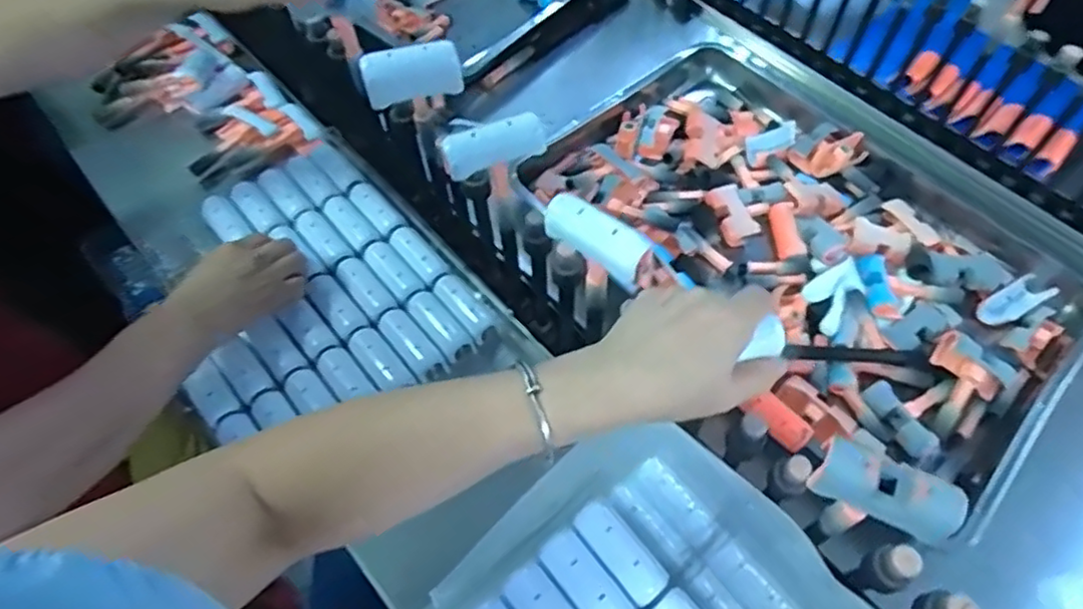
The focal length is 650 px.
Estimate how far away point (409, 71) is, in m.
0.531
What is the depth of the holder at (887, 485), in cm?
35.7
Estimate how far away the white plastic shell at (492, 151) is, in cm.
49.2
